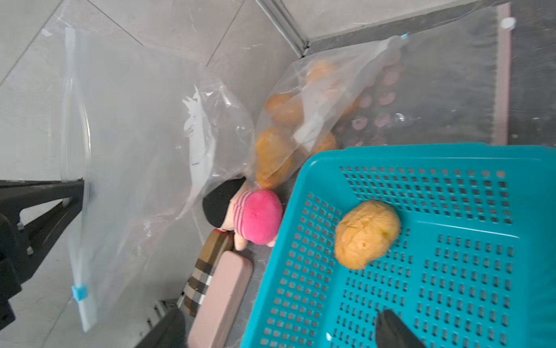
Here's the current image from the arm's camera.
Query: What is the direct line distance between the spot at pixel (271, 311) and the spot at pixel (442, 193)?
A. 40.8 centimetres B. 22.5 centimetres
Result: B.
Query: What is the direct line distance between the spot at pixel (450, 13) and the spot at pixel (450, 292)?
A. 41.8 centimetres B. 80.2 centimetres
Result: A.
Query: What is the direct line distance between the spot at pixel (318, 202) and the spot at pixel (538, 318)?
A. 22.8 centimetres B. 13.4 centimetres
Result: A.
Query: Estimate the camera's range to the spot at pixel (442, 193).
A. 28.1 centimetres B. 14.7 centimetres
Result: A.
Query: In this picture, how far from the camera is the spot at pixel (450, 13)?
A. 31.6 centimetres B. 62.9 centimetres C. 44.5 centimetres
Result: C.
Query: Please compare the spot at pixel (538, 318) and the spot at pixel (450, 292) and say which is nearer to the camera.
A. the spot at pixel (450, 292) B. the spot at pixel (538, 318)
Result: B.
